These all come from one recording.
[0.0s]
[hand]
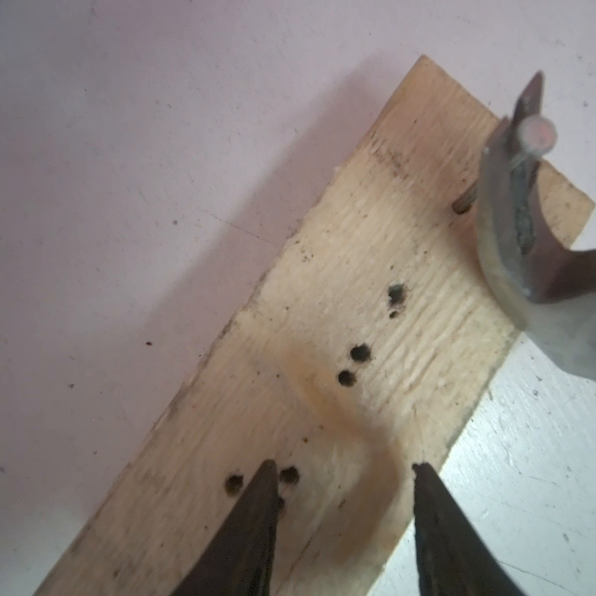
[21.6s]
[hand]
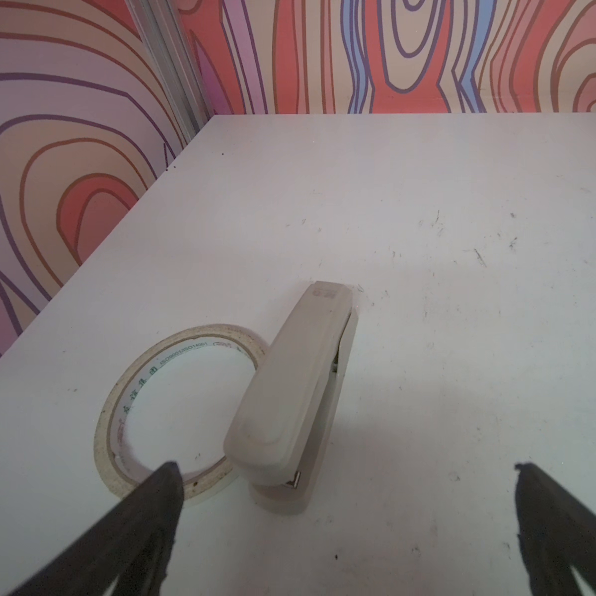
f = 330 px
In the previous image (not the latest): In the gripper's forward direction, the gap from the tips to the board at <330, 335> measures 0.021 m.
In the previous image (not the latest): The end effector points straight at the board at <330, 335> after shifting 0.004 m left and 0.032 m up.
